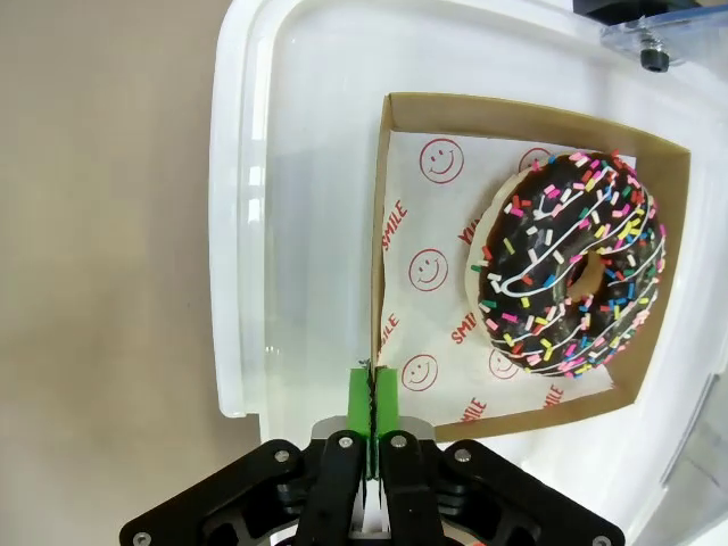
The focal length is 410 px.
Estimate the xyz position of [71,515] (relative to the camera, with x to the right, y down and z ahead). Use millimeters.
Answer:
(-197, 157, 191)

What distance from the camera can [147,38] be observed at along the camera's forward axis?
0.128 meters

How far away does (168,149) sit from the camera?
14.3 centimetres

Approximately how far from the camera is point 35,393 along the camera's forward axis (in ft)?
0.539

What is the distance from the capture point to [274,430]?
17.0cm

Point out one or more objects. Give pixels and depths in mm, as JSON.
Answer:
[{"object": "cardboard tray", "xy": [523, 114], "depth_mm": 131}, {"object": "sprinkled donut", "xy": [569, 267], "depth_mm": 135}]

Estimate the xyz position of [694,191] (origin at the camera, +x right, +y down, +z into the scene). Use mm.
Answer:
(187, -51, 176)

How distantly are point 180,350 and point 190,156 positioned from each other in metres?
0.084

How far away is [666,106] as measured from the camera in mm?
159

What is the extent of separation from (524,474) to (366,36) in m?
0.145

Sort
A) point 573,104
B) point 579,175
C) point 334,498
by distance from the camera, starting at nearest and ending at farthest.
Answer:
point 334,498, point 579,175, point 573,104

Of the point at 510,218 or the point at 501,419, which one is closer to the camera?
the point at 510,218

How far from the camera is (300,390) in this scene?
0.549 ft

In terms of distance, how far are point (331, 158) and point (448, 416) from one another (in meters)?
0.125

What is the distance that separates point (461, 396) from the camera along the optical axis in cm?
18.2

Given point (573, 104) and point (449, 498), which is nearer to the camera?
point (449, 498)

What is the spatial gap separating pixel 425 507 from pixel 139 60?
0.179 meters

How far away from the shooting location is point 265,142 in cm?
12.8
